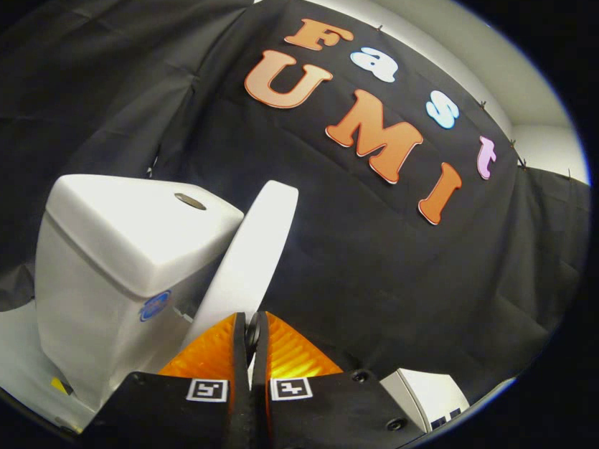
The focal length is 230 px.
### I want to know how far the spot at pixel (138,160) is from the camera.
972 mm

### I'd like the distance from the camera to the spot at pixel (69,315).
119 mm

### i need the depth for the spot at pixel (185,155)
1130 mm

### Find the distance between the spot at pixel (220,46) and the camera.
919 mm

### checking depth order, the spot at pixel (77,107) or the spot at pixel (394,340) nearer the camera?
the spot at pixel (77,107)

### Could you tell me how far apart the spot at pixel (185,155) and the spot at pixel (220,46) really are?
847 mm

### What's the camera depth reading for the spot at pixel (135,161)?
952 mm

